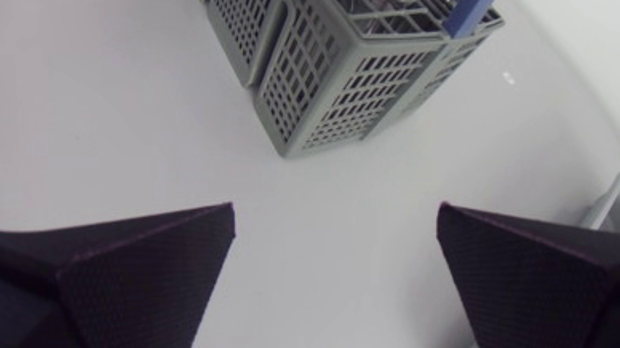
> Check whether the distance from the camera to the surface at <616, 2> exceeds 0.8 metres. (Y/N)
N
> How far does the surface at <190, 79> lie from the point of view of this shot in meters?
0.249 metres
> How far is the grey cutlery basket located at <307, 26> from me, looking through this camera in meters?
0.173 metres
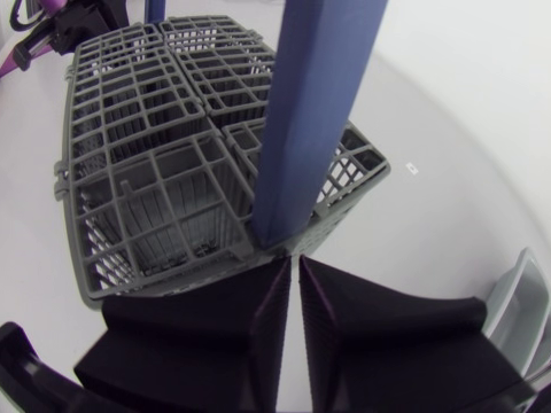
> Check whether the distance from the camera to the surface at <212, 65> exceeds 0.1 metres. (Y/N)
Y
> How far does the surface at <386, 196> lie from the point of view of this shot in meters?
0.280 metres
> How far is the surface at <385, 16> from me, looking through this camera in meters?
0.477 metres
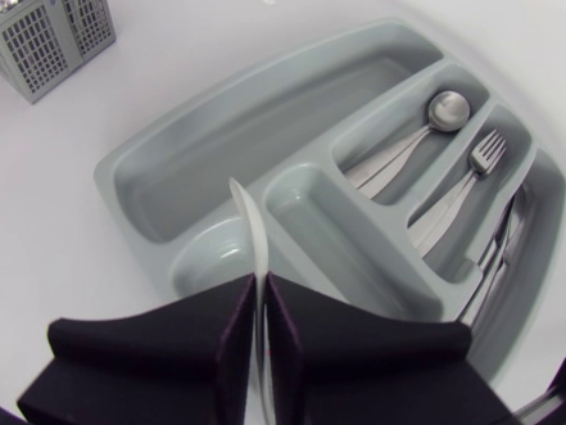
> Check whether the distance from the camera to the metal spoon located at <434, 122> exceeds 0.2 metres. (Y/N)
Y
> How far does the fork located at <484, 156> lie from the point of view of this shot in meters?
0.249 metres
> How far is the surface at <121, 311> from me, looking through this camera in meters?
0.162 metres
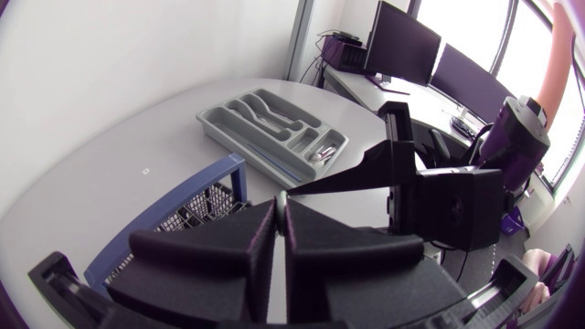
> Check whether the distance from the camera to the drawer organizer located at <274, 124> exceeds 1 metre. (Y/N)
N
> How far does the surface at <406, 64> lie from the point of view of this shot in meters?
1.120 metres
> How far is the surface at <462, 126> from me, looking through this camera in meters?
1.101 metres
